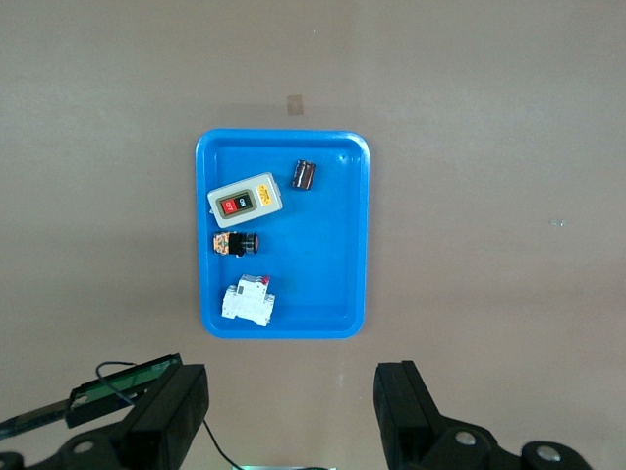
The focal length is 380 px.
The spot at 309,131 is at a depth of 574 millimetres.
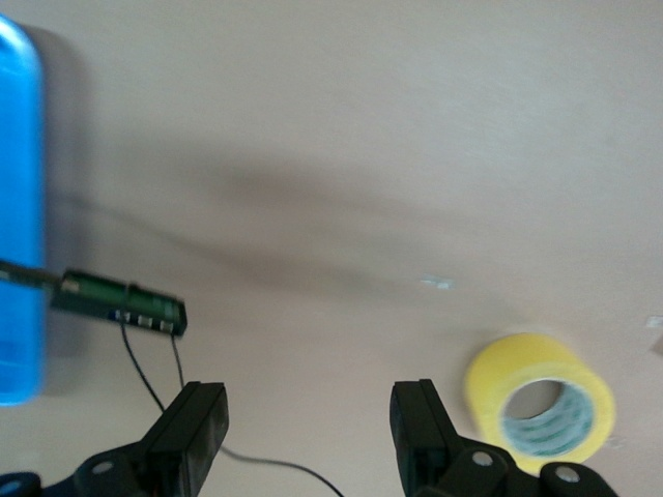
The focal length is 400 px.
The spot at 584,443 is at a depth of 356 millimetres.
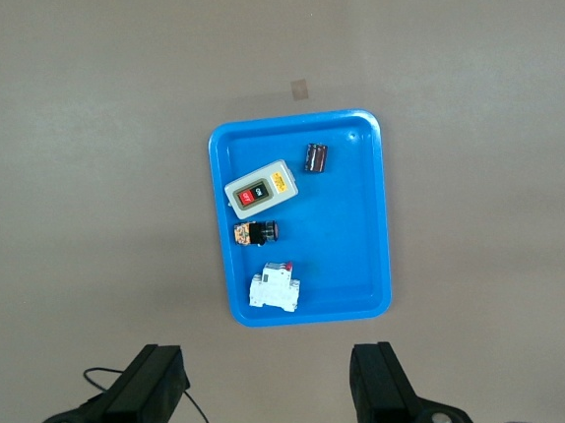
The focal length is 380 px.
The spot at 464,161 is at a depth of 597 millimetres.
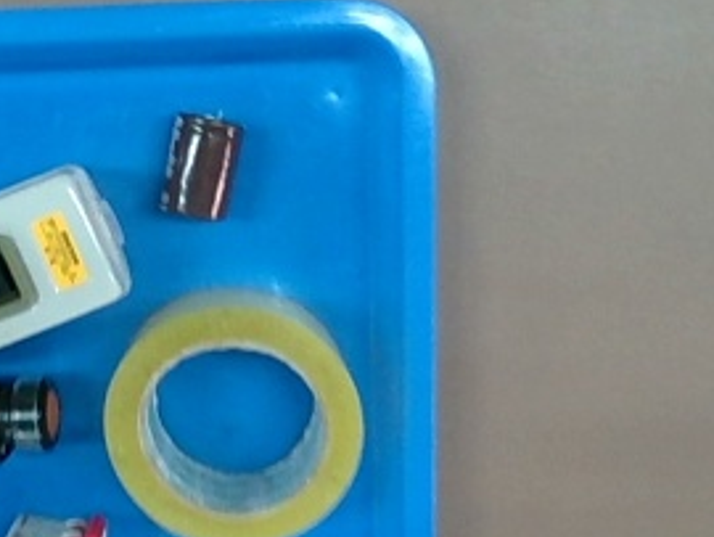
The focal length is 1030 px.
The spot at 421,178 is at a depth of 449 millimetres.
